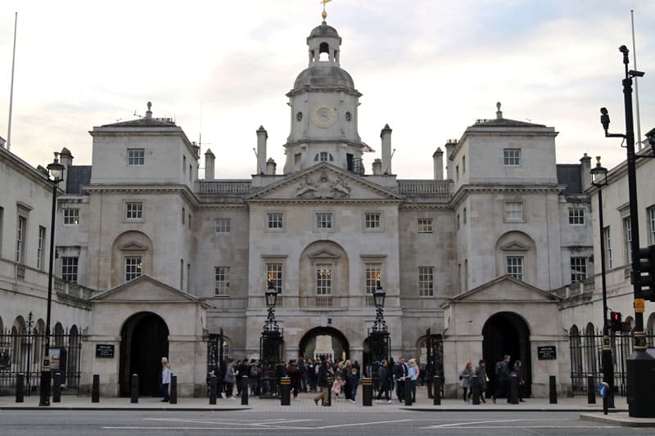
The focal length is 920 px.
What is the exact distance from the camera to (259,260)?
195 feet

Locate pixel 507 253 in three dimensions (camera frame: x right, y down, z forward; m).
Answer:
(11.08, 2.22, 56.91)

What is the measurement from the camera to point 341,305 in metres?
58.9

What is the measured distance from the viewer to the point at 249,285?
59156mm

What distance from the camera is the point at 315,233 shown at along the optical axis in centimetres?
5978

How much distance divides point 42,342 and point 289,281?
67.9 ft

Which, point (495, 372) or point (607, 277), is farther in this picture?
point (607, 277)

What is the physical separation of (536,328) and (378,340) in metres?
7.58

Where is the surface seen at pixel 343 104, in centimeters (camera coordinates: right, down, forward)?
(116, -830, 6731)

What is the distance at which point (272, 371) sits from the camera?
36625 mm

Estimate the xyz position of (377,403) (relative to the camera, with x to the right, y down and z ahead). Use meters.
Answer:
(1.78, 6.69, 33.25)

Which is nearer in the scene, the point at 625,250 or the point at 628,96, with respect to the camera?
the point at 628,96

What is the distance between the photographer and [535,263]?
56.8 m

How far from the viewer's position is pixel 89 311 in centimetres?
5256

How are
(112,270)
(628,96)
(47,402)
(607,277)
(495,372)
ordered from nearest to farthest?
1. (628,96)
2. (47,402)
3. (495,372)
4. (607,277)
5. (112,270)

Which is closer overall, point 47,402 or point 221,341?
point 47,402

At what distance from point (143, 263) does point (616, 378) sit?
30.4 meters

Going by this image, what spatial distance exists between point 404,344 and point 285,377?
2919 cm

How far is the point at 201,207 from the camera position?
62125mm

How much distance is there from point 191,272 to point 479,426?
141 feet

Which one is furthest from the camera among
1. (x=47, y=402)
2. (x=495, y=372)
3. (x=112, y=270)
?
(x=112, y=270)

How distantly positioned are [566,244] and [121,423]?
43.1 metres

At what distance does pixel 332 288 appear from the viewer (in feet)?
195
